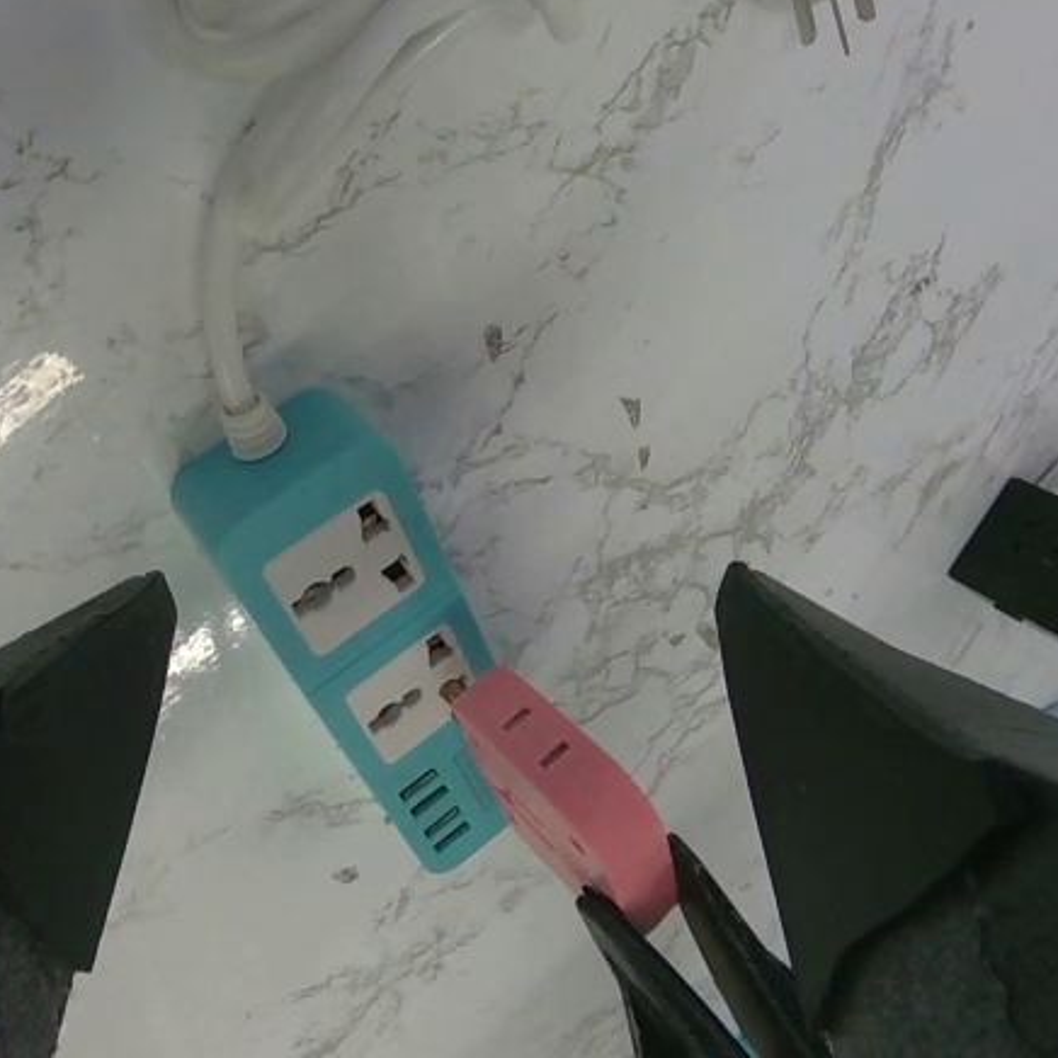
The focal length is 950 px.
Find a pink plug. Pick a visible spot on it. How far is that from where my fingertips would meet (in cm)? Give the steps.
Where the fingertips would meet: pixel (440, 597), depth ≈ 14.9 cm
Pink plug: pixel (586, 816), depth ≈ 19.6 cm
Ahead = object depth − fingertip depth = 19.6 − 14.9 = 4.7 cm
Right of the fingertips ≈ 2.9 cm
Down from the fingertips ≈ 5.1 cm
Distance = √(ahead² + right² + down²) = √(4.7² + 2.9² + 5.1²) = 7.5 cm
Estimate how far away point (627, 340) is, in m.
0.286
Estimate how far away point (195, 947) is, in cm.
29.9
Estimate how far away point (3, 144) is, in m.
0.178
